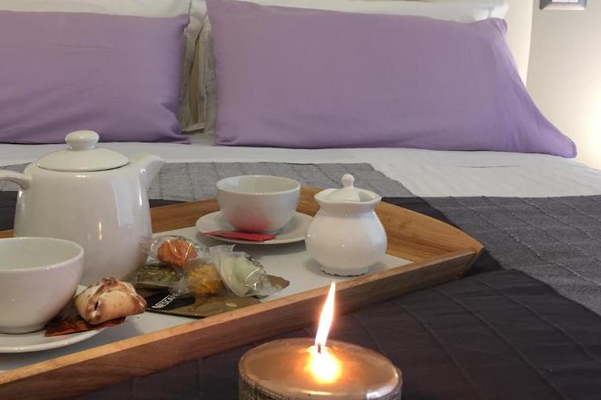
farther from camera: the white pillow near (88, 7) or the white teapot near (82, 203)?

white pillow

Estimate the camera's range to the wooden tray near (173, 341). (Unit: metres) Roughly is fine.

1.01

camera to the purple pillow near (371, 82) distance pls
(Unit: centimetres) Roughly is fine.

224

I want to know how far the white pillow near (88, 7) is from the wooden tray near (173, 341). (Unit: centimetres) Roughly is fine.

156

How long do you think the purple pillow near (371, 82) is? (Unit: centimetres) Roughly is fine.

68

